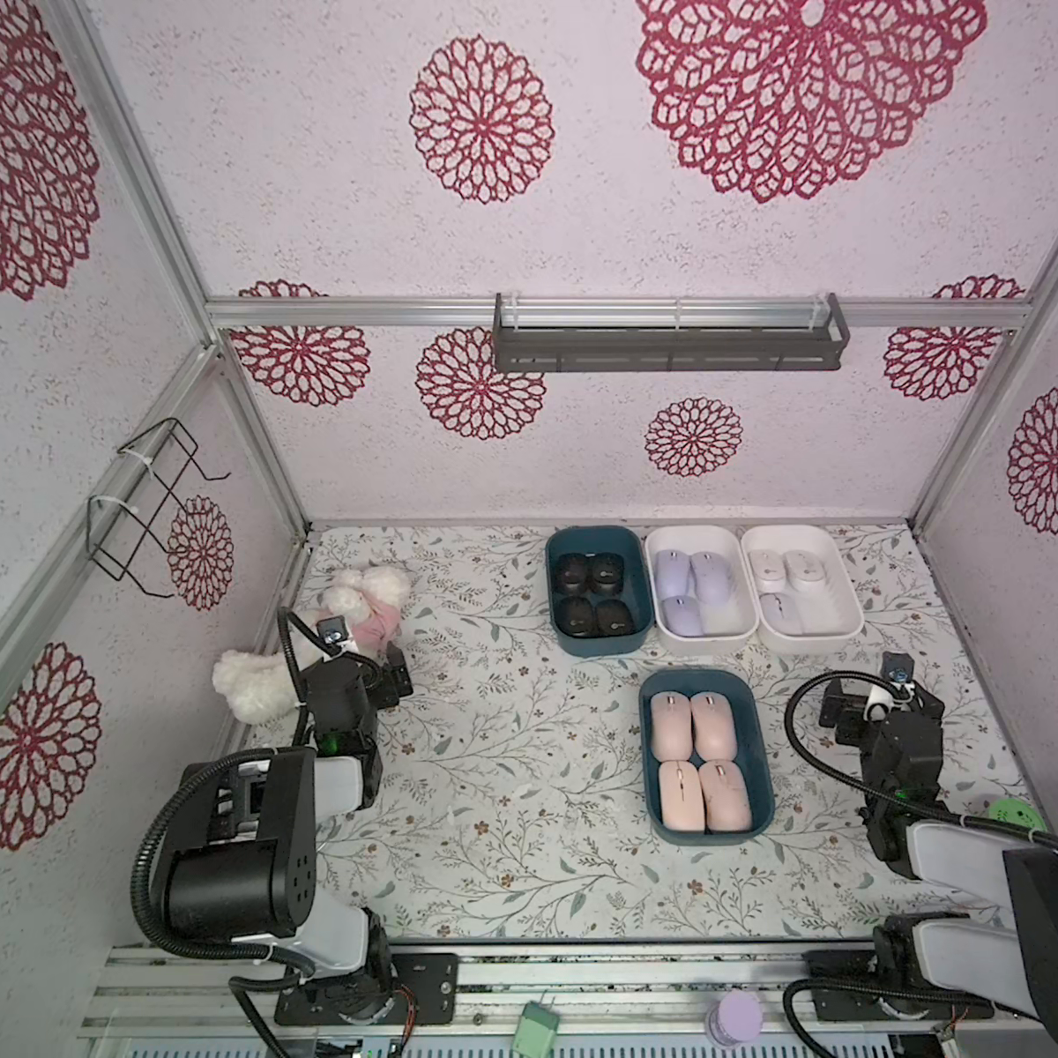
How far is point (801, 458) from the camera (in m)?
1.175
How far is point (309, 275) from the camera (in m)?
0.915
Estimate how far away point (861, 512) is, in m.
1.270
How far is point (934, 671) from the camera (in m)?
1.034
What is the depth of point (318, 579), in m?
1.174
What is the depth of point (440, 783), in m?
0.918
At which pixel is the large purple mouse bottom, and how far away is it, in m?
(714, 574), 1.123 m
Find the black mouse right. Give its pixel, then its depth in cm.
(568, 570), 113.2 cm
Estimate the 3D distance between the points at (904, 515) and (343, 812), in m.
1.119
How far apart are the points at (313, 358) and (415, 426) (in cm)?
18.5
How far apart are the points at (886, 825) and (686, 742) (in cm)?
29.8
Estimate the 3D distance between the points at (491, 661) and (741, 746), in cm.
40.1
